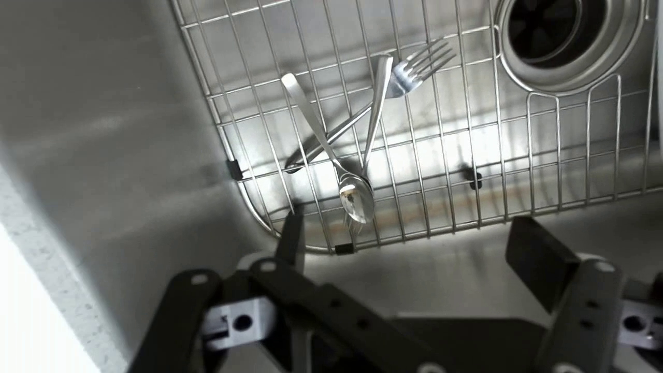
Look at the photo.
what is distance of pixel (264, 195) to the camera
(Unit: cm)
About 39.9 centimetres
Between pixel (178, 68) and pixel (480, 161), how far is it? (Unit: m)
About 0.299 metres
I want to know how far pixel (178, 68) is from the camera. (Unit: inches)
About 13.1 inches
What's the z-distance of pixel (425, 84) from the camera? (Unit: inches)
About 13.9 inches
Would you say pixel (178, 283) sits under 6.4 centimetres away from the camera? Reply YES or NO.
NO
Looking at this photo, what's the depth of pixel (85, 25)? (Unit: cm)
About 23.4 centimetres
